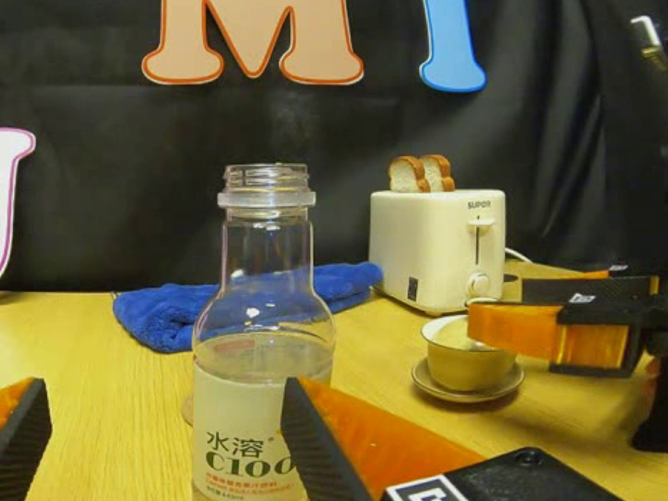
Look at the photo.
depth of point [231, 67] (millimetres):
569
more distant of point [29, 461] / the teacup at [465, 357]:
teacup at [465, 357]
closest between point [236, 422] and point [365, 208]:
point [236, 422]
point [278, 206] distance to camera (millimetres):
159
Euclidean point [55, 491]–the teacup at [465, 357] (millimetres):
258
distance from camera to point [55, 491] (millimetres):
171
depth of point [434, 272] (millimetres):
510
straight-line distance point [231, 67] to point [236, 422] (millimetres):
552
